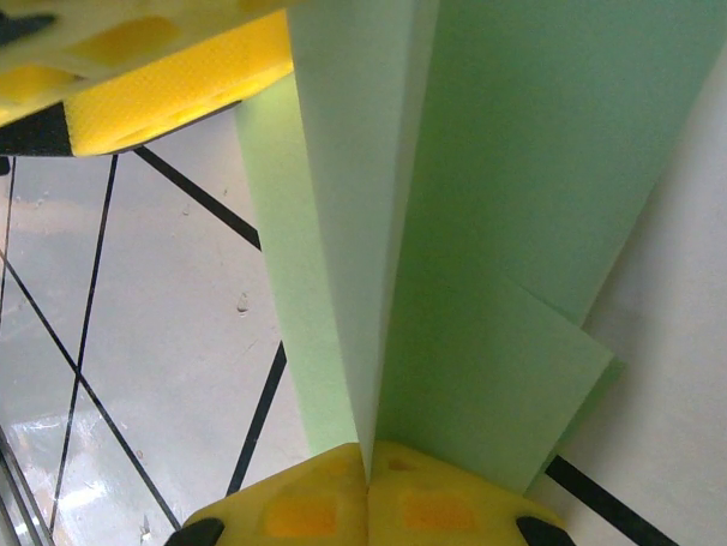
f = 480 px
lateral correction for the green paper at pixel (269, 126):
Left
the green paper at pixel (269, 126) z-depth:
10.8 centimeters
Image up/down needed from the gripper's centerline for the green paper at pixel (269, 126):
Up
